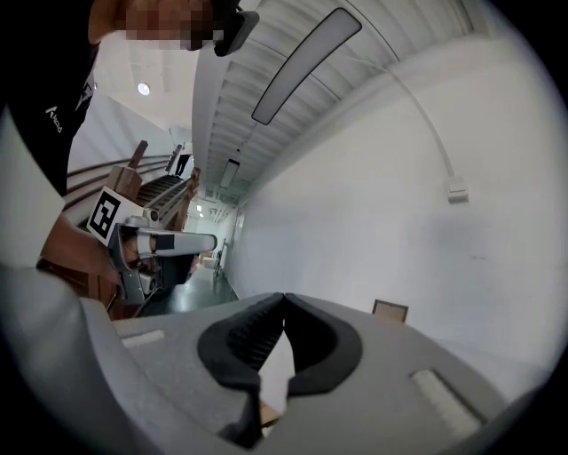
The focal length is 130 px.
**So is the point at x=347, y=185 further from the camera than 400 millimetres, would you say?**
yes

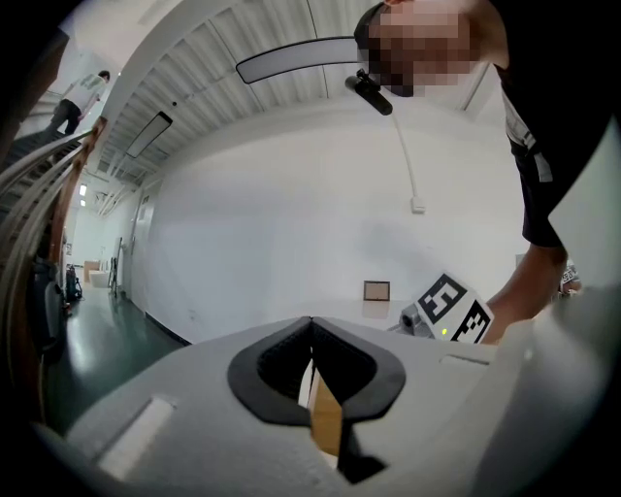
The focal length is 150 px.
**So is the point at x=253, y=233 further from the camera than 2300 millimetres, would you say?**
no

